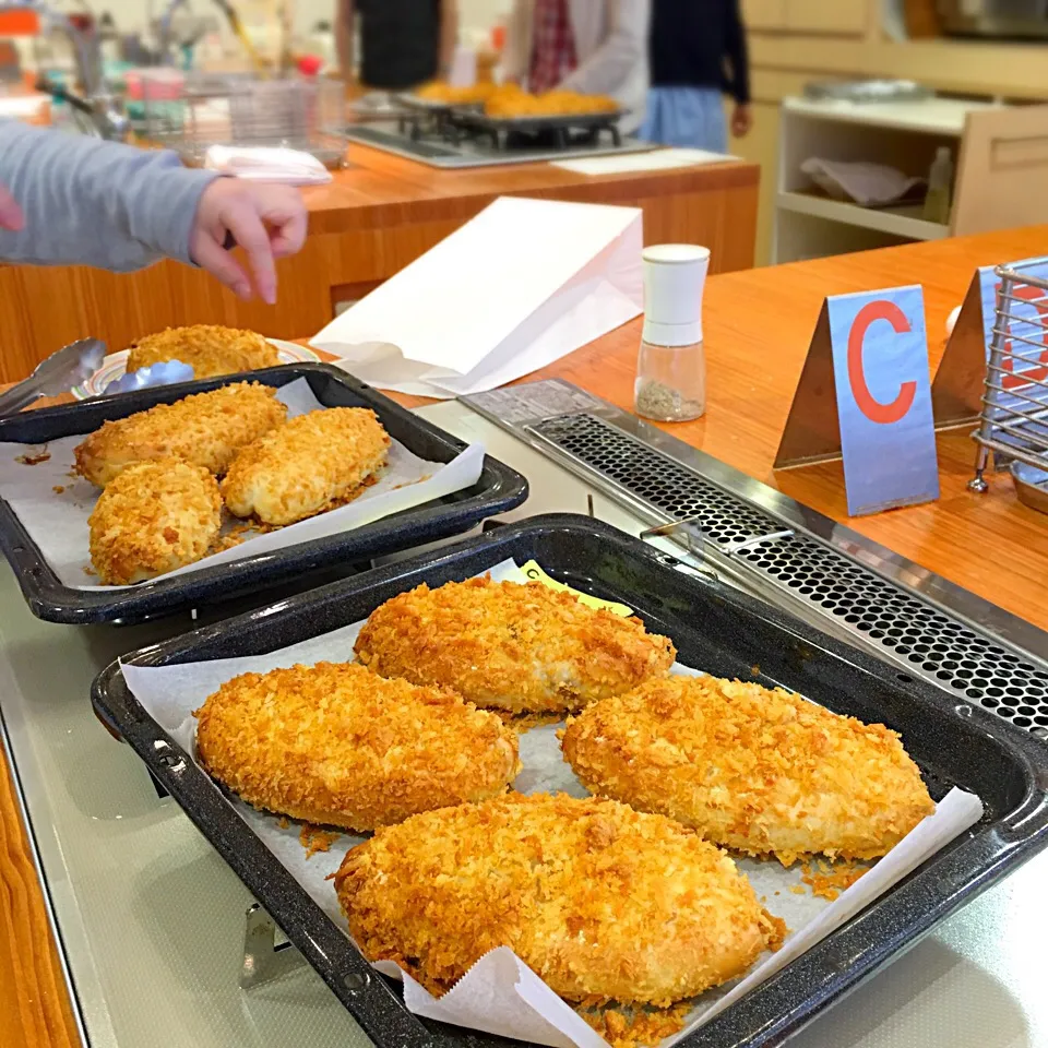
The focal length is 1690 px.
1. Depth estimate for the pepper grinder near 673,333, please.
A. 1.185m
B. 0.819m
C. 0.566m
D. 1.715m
A. 1.185m
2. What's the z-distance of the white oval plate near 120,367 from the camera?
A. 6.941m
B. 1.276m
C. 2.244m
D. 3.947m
B. 1.276m
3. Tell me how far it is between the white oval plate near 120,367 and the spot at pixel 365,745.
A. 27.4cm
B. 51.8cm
B. 51.8cm
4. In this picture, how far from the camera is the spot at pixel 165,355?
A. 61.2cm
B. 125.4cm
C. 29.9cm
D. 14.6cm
B. 125.4cm
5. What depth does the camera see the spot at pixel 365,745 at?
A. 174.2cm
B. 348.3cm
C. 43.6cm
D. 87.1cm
D. 87.1cm
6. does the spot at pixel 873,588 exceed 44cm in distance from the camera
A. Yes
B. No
A. Yes
